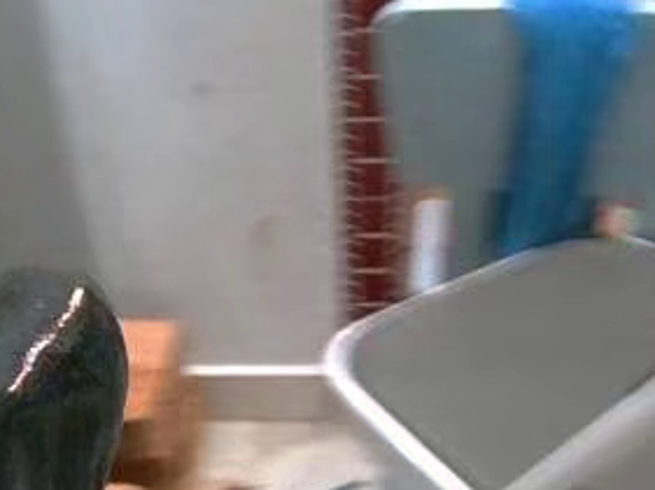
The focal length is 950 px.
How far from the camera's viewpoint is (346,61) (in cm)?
103.5

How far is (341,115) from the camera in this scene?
1.07 m

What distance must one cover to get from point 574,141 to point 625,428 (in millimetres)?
456

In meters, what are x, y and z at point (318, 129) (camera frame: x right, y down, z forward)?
(-0.010, -0.132, 1.088)

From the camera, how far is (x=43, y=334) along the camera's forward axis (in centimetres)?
8.2

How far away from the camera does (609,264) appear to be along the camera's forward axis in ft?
2.89

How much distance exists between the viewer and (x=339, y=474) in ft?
3.96

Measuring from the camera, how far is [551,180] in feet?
2.86

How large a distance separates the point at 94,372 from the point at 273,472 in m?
1.16

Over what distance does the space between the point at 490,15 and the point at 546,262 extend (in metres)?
0.23

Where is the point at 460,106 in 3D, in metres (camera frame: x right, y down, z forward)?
(0.122, -0.127, 0.871)

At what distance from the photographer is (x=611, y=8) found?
2.685ft

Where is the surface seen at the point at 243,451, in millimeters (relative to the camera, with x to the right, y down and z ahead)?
(-112, 276, 1248)

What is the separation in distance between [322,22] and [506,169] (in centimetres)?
27.4

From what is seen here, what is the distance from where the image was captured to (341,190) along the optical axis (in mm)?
1124

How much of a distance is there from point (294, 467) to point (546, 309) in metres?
0.51

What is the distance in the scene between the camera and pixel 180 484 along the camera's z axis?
1140 mm

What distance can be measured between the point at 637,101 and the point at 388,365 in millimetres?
326
